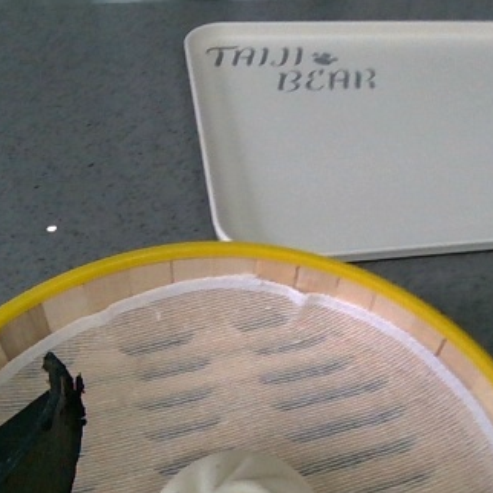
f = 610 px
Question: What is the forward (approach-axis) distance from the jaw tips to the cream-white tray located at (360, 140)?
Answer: 0.334 metres

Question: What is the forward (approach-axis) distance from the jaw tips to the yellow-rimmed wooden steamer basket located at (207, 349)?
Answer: 0.122 metres

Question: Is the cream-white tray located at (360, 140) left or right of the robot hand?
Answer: Right

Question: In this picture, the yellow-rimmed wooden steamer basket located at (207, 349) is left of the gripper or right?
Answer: Left

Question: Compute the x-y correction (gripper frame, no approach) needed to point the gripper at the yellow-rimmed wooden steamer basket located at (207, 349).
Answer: Left by 0.036 metres; down by 0.080 metres

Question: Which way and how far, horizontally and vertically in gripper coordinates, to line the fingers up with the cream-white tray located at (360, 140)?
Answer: Right by 0.050 metres; down by 0.060 metres

